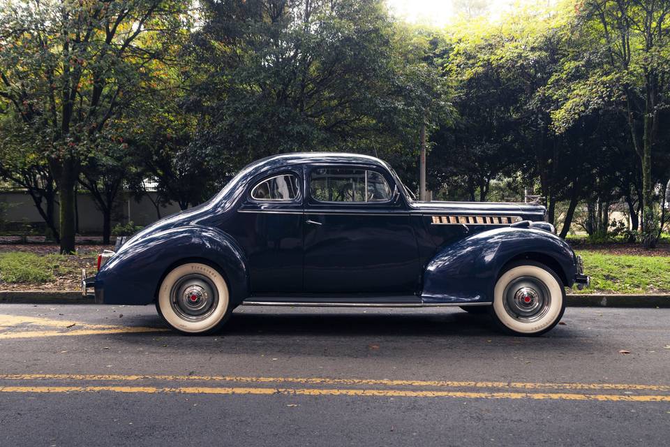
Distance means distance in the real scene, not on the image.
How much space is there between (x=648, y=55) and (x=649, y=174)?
3.91m

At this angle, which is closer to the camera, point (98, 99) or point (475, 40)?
point (98, 99)

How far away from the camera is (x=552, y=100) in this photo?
789 inches

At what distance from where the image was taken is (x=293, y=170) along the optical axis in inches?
251

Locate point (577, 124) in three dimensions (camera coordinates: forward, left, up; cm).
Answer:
(2230, -961, 391)

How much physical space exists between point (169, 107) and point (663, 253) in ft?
48.7

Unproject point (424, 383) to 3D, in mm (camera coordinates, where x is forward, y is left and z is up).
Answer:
(4391, -700, -1250)

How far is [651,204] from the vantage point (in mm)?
18094

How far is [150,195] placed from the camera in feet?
103

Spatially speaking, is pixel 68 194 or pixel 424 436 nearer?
pixel 424 436

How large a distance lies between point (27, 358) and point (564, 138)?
22433 millimetres

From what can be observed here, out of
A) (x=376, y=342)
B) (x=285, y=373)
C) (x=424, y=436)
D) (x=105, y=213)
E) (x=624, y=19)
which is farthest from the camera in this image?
(x=105, y=213)

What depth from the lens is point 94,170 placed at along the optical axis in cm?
2320

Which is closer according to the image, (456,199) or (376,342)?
(376,342)

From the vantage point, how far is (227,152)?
14023mm

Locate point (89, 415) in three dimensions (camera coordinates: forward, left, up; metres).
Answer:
(3.65, 1.59, -1.25)

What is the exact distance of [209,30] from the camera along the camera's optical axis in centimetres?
1407

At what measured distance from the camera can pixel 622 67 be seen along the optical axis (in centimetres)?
1680

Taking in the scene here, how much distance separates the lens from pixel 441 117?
53.5 feet

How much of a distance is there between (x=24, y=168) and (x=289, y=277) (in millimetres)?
22719

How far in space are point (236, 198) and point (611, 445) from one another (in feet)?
14.2

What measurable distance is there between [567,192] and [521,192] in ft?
8.68

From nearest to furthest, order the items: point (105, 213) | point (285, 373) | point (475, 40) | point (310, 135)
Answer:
1. point (285, 373)
2. point (310, 135)
3. point (475, 40)
4. point (105, 213)
